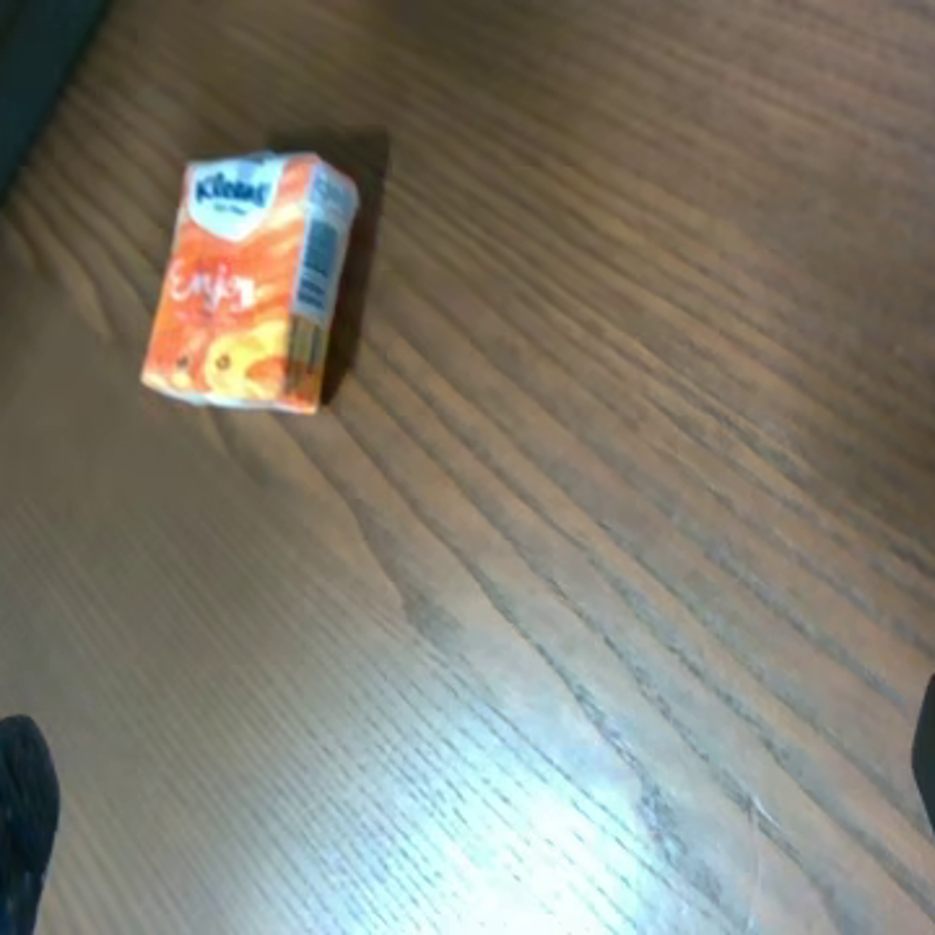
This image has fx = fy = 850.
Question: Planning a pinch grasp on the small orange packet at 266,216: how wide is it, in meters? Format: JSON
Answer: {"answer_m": 0.053}

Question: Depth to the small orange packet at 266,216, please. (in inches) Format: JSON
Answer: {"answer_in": 9.8}

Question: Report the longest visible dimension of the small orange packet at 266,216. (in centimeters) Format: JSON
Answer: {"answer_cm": 7.7}

